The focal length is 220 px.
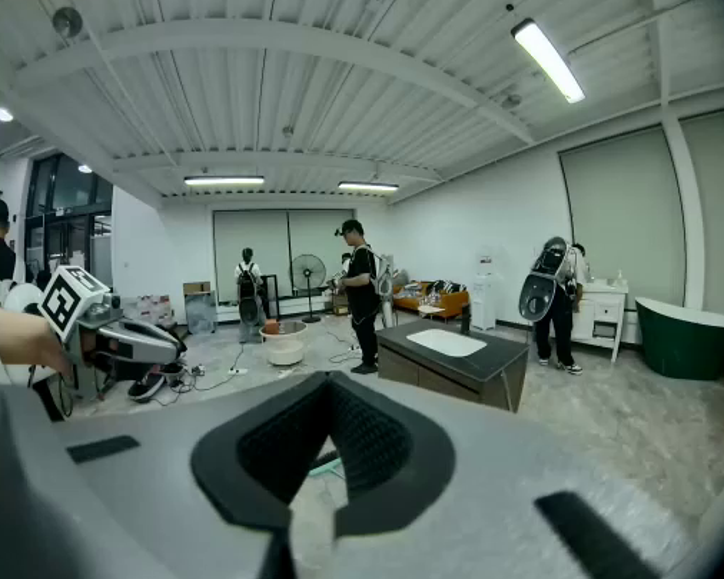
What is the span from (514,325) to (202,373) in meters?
4.618

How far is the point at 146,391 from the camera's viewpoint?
1.470 metres

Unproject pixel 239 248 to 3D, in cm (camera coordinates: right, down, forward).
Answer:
(-283.3, -94.0, 444.0)

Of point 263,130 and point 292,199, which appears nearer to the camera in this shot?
point 263,130

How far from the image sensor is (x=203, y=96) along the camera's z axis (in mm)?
1224

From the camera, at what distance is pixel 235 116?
1.666 meters

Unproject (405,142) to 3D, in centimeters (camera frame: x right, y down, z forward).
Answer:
(71.4, -215.5, 279.3)

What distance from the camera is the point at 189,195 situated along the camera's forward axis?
360.6 cm

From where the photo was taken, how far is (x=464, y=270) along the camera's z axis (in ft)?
13.608

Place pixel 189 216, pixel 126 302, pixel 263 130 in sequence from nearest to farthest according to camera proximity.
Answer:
pixel 263 130 < pixel 126 302 < pixel 189 216

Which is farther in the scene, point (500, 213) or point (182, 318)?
point (182, 318)

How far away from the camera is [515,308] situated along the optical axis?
3291 millimetres

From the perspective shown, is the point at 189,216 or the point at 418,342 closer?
the point at 418,342

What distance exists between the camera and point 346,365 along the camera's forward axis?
260.4 cm

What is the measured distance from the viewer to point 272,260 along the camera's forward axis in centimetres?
482.1

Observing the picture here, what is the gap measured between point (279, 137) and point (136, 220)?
390.1 centimetres

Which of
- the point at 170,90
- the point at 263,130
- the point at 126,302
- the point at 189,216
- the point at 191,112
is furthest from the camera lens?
the point at 189,216

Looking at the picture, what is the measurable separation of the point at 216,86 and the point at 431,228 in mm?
4576

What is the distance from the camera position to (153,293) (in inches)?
136.39

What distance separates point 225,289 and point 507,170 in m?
6.083

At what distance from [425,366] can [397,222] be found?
5.119 m

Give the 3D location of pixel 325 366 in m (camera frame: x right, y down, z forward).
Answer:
(-0.429, 0.958, 2.580)

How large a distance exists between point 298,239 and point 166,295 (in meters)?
3.391
